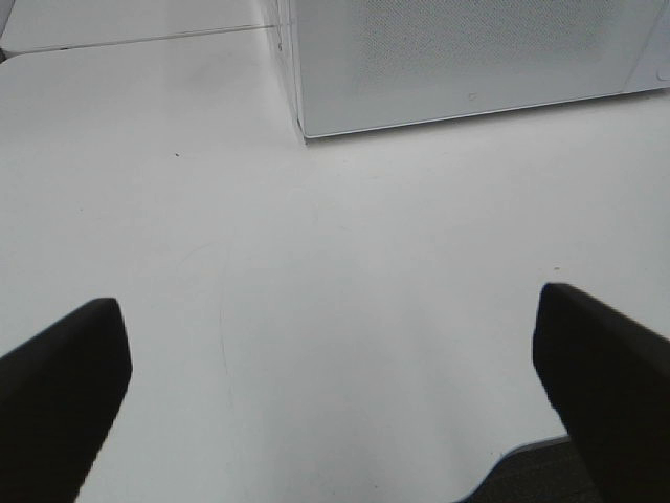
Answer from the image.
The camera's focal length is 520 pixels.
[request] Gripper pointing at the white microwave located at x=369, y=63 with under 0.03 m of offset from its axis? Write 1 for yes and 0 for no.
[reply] 0
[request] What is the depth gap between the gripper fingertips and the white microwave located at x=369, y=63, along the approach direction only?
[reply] about 41.2 cm
